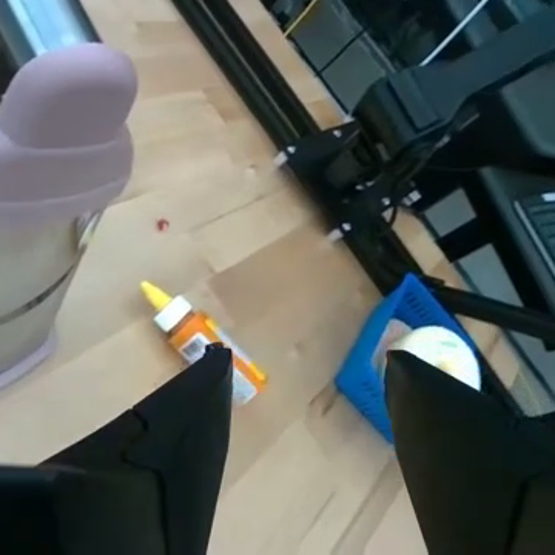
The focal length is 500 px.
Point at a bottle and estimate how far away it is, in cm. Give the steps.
Location: (191, 332)
Edge pixels: (181, 356), (215, 324)
Apparent size = sqrt((215 - 181)^2 + (356 - 324)^2) = 47 px
Real size: about 3.5 cm
Distance = focal length * real size / apparent size = 500 * 3.5 / 47 = 37.2 cm
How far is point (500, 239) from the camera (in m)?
0.780
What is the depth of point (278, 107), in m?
0.608
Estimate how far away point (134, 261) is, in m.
0.408
